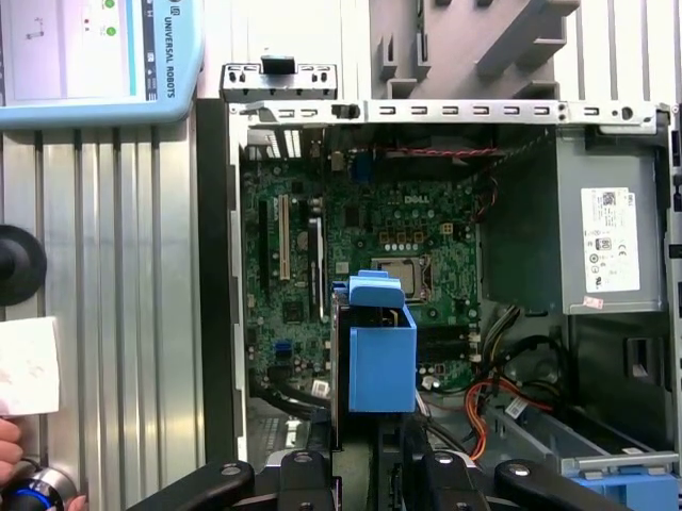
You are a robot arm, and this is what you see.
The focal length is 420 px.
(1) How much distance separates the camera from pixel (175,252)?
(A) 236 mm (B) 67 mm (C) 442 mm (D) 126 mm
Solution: (C) 442 mm
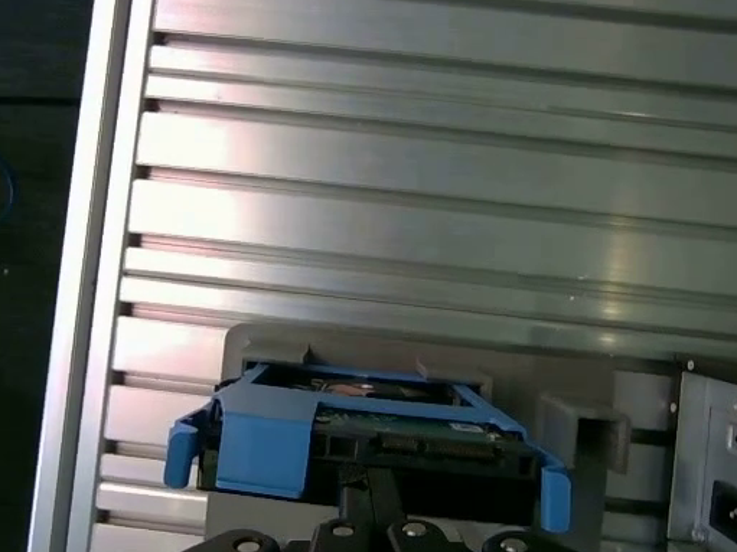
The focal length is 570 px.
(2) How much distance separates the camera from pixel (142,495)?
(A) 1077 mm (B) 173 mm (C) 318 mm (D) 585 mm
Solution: (C) 318 mm
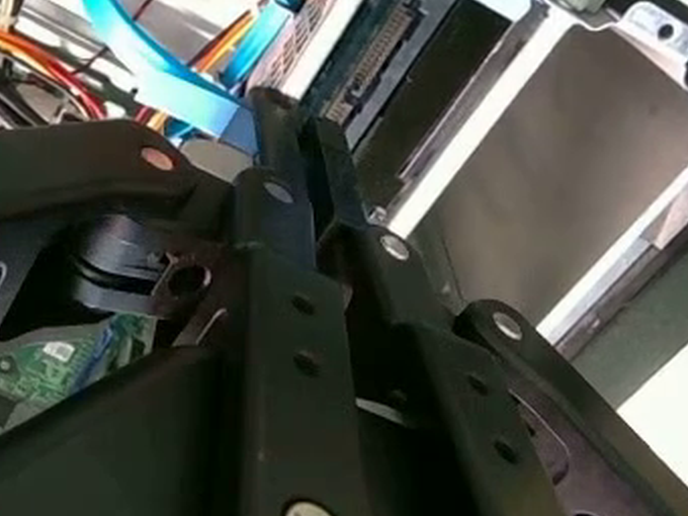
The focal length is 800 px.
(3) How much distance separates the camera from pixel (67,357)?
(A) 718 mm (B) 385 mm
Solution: (B) 385 mm
